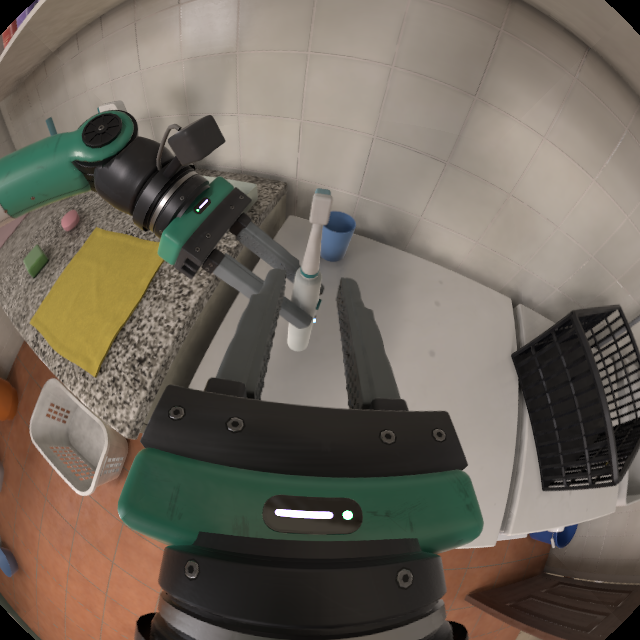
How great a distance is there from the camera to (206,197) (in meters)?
0.18

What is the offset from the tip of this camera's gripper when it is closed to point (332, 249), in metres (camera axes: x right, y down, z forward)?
(0.029, -0.110, 0.306)

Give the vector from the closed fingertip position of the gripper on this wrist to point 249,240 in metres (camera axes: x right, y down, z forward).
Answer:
(-0.058, -0.048, 0.052)

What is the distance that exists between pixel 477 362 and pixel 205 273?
52.8 cm

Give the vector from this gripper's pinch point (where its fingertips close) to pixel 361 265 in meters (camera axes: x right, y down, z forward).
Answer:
(0.090, -0.088, 0.348)

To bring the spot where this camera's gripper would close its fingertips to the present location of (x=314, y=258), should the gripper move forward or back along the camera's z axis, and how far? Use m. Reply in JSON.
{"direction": "forward", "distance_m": 0.020}

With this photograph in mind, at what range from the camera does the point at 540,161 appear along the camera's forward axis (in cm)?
29.7

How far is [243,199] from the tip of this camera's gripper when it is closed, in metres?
0.11

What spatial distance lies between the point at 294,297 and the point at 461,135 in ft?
1.44

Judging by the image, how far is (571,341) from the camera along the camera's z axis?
0.49 metres

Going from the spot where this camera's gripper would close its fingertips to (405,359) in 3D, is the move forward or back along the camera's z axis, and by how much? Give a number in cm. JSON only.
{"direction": "forward", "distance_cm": 25.6}

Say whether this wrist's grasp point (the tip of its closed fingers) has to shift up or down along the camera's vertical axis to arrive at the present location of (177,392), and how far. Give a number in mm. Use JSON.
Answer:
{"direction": "down", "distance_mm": 42}

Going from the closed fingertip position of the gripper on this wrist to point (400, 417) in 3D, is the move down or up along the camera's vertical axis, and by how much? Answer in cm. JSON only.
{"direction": "down", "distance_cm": 4.9}

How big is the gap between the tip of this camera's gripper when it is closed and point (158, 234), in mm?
131

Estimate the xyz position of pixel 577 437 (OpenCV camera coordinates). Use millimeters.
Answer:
(452, 206, 255)

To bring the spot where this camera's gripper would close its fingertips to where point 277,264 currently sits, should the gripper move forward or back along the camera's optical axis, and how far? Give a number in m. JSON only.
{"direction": "forward", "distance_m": 0.070}

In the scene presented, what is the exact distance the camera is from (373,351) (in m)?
0.10

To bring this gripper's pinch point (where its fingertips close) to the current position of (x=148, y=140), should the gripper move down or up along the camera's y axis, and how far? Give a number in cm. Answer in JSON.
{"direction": "up", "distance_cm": 11.8}

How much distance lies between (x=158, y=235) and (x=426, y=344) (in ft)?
1.43

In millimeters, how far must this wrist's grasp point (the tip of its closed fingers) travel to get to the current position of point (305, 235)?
407
